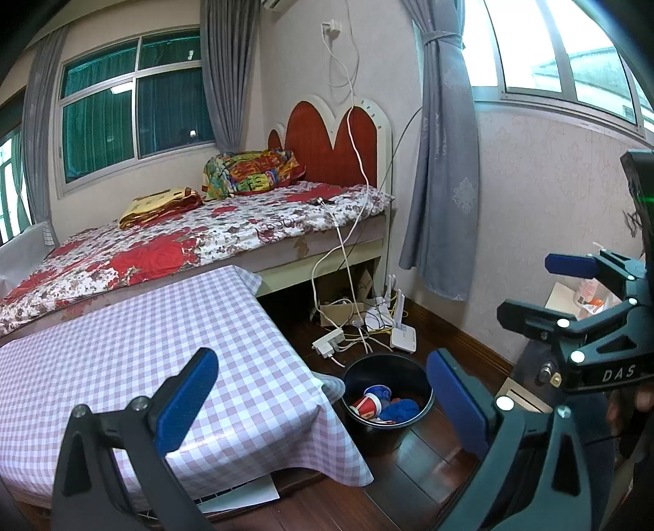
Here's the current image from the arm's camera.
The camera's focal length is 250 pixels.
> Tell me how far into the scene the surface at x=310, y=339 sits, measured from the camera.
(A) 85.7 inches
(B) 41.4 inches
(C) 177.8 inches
B
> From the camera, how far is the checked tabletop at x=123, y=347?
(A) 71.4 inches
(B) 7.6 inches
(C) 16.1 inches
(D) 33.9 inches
C
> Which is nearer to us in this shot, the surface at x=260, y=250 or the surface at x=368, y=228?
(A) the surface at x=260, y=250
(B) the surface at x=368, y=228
A
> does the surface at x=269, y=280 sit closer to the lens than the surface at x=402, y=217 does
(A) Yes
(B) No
A
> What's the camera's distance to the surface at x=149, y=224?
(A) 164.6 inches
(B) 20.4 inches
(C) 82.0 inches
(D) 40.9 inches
D
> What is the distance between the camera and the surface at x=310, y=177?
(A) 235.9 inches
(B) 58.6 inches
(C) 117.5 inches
B
